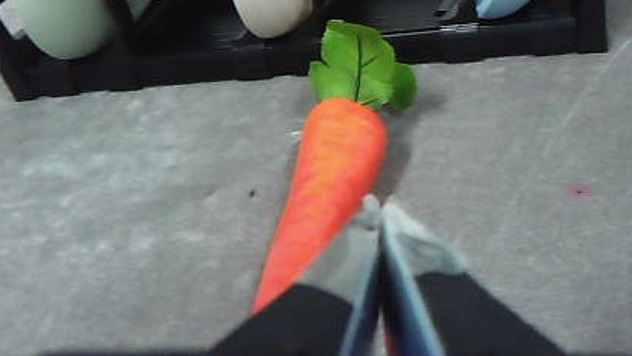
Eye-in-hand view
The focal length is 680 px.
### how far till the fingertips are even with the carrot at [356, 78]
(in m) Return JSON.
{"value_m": 0.205}

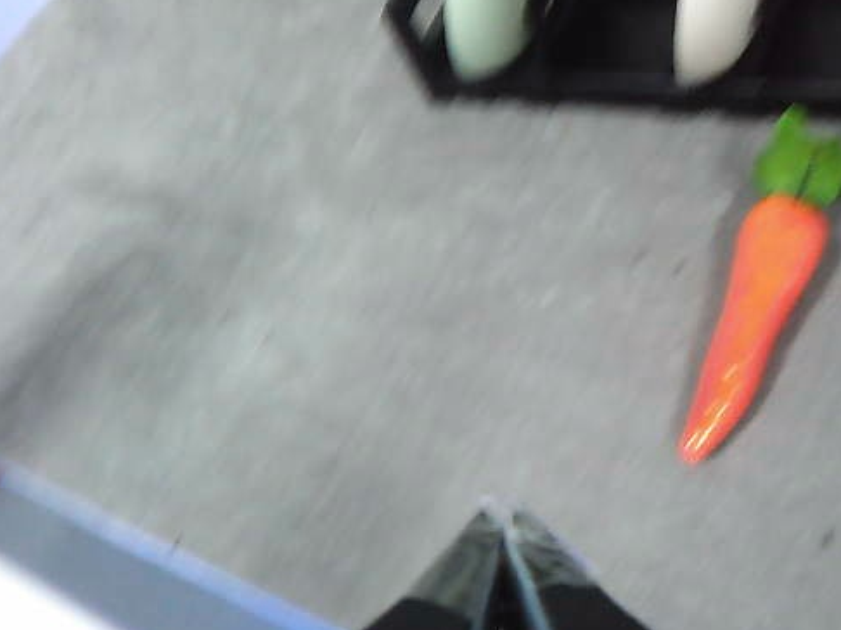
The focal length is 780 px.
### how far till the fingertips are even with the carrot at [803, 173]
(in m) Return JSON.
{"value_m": 0.277}

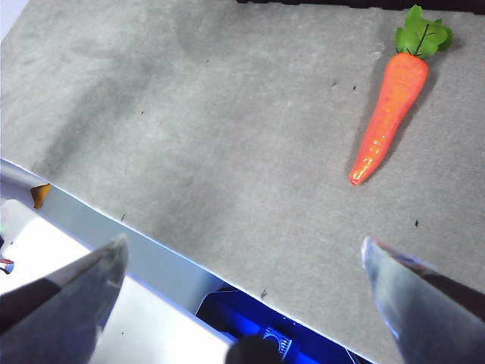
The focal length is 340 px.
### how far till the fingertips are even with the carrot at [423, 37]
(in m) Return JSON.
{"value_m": 0.244}

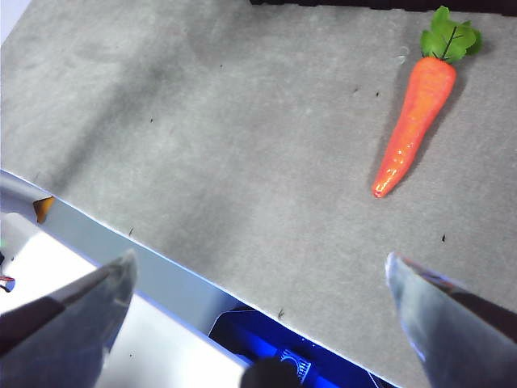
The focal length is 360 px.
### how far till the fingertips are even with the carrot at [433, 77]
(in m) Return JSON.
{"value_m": 0.233}

